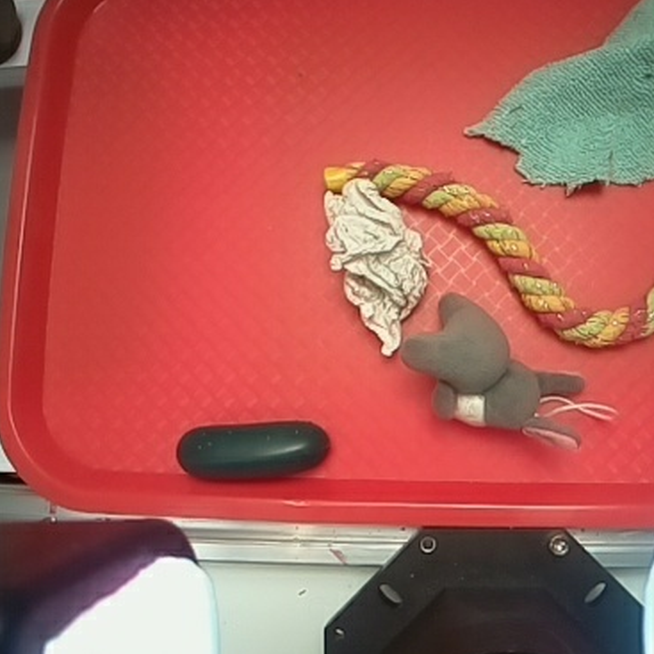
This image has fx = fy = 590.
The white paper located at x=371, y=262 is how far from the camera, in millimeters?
257mm
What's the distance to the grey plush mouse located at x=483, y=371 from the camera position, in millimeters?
244mm
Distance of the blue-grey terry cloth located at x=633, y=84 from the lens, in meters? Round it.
0.28m
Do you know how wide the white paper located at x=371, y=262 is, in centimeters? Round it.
4cm
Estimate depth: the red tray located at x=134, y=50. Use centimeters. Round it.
30cm
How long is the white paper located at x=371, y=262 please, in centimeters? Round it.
6cm
